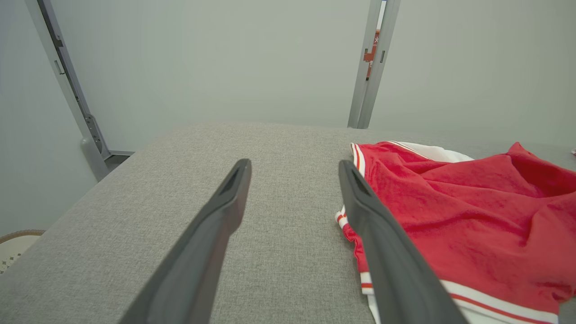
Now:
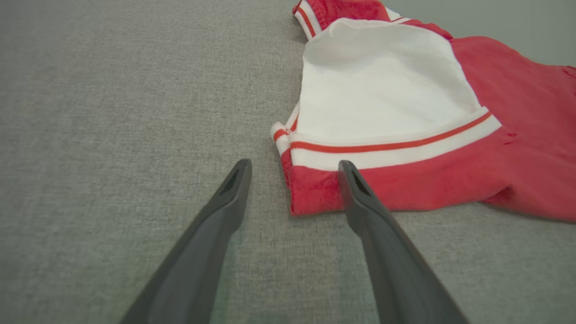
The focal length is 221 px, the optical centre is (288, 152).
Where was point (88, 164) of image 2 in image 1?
hidden
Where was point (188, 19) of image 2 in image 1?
[266, 148]
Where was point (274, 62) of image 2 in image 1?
[312, 170]
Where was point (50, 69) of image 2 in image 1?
[206, 177]
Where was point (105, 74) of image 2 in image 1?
hidden
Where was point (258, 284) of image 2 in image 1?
[307, 271]
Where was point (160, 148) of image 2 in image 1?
[261, 213]
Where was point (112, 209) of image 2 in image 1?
[245, 237]
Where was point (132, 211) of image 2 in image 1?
[253, 239]
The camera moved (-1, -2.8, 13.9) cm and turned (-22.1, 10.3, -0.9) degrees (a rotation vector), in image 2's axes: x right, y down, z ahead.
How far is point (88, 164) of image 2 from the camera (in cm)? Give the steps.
In image 1: hidden, so can't triangulate
Depth by eye ≈ 10.4 cm
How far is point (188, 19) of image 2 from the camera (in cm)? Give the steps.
In image 1: (266, 148)
Lens distortion: small
Without the rotation = (266, 148) rotated by (22.1, -10.3, 0.9) degrees = (221, 55)
Shift in y = 55 - 19 = 36 px
Pixels from centre = 55 - 152 = -97 px
Depth = (focal length · move down - pixels from centre · move ahead) / shift = (221 · (-2.8) - (-97) · 13.9) / 36 = (-618.8 - (-1348.3)) / 36 = 729.5 / 36 = 20.3 cm
